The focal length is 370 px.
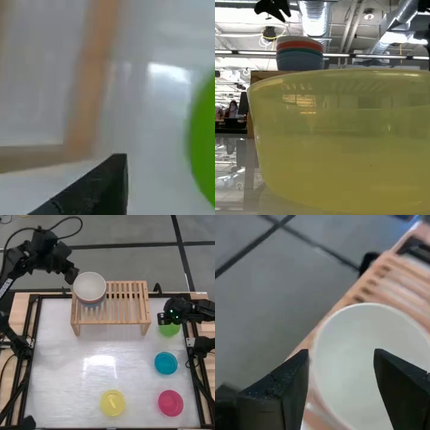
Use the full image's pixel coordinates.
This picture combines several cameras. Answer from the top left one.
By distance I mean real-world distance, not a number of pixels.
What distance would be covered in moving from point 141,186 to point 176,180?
1.08 inches

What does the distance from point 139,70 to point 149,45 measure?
0.021m

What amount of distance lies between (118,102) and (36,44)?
87mm

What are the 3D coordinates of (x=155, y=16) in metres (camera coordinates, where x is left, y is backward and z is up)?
(-0.039, -0.290, 0.071)

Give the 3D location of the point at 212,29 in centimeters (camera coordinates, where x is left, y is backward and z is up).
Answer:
(-8.0, -27.7, 6.0)

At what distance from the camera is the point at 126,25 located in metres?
0.297

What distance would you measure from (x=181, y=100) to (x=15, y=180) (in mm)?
147

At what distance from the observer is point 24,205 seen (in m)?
0.305

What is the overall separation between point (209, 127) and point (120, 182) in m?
0.184

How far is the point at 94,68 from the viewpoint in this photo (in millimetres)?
302

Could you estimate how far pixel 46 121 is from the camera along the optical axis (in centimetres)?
30.8

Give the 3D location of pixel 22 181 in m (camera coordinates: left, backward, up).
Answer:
(0.066, -0.307, -0.059)

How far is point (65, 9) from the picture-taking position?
315 mm

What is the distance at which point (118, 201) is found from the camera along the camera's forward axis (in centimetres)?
9.1

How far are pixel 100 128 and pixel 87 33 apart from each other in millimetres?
78

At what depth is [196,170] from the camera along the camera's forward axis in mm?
262

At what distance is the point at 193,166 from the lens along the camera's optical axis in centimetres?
26.3

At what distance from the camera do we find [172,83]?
28.1cm
